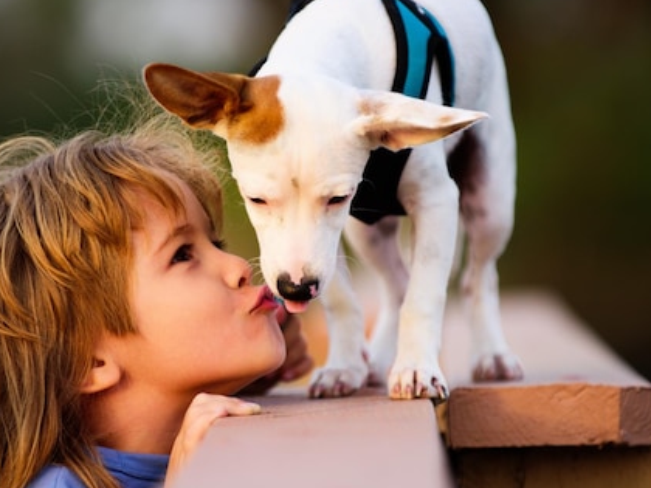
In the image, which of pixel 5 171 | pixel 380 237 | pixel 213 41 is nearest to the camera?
pixel 5 171

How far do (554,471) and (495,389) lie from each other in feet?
0.61

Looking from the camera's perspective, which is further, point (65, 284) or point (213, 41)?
point (213, 41)

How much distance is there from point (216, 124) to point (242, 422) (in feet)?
2.19

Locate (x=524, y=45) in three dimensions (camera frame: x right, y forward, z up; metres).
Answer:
(1.32, 9.90, 1.32)

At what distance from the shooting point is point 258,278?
11.1 ft

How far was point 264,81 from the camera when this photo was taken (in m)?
2.46

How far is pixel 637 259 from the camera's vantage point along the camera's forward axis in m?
10.3

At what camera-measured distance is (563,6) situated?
1013 cm

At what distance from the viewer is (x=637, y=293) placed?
405 inches

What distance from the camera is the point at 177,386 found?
8.19ft

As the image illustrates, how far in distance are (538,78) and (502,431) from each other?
304 inches

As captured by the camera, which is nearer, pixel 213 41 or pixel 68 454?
pixel 68 454

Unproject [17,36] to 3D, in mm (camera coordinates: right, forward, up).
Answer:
(-2137, 10264, 1443)

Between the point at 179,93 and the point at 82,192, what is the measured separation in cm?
24

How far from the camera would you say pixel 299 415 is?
6.69 feet

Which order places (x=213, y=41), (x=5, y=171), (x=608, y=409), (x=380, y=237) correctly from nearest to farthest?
(x=608, y=409) < (x=5, y=171) < (x=380, y=237) < (x=213, y=41)

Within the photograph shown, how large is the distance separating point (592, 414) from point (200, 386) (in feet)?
2.15

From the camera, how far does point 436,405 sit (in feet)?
7.80

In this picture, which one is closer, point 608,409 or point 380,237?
point 608,409

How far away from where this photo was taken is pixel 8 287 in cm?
245

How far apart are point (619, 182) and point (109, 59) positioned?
3408 mm

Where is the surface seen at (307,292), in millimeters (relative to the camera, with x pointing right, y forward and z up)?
(-28, 2343, -76)
